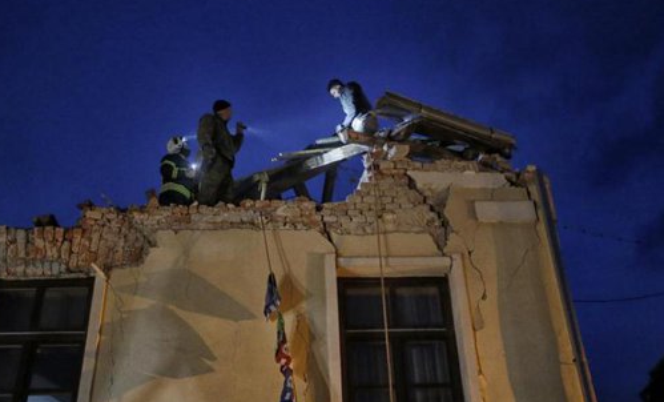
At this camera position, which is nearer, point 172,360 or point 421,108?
point 172,360

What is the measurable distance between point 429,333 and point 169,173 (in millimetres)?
4199

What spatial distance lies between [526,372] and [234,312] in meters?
3.13

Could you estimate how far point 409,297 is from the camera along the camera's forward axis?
748cm

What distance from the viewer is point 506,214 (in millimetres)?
7826

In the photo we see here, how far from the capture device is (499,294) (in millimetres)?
7285

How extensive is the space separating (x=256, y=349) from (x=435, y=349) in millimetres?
1946

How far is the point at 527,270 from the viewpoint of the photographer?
746 cm

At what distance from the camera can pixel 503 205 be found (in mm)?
7895

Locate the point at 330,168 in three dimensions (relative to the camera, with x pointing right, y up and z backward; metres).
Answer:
(-0.02, 0.52, -10.41)

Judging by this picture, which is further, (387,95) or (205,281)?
(387,95)

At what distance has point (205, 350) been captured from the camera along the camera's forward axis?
22.5 feet

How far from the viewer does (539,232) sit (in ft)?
25.5

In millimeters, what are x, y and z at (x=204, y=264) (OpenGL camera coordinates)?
(-1449, -717, -7382)

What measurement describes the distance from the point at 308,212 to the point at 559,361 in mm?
3189

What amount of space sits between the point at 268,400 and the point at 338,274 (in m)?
1.62

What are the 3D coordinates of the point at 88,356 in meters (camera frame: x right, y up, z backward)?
(-2.56, -1.63, -6.83)

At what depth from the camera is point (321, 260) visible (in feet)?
24.3

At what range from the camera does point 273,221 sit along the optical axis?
766 cm

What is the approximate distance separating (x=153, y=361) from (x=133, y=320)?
21.4 inches

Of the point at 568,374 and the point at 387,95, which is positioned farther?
the point at 387,95
